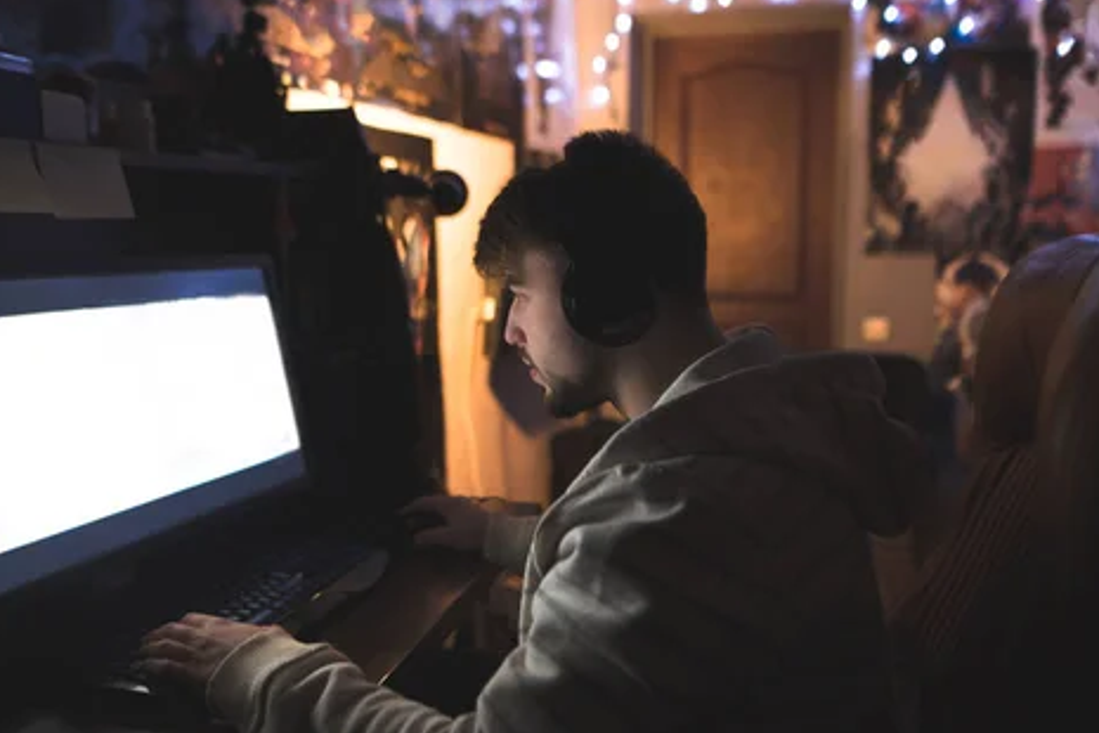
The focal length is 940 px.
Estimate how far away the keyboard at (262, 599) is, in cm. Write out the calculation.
Opposite edges: (122, 692), (370, 542)
True span ≈ 32.2 cm
Span in the image = √((370 − 122)² + (692 − 542)²) = 290 px
Distance from the camera = focal length × true span / span in the image = 940 × 32.2 / 290 = 104.4 cm
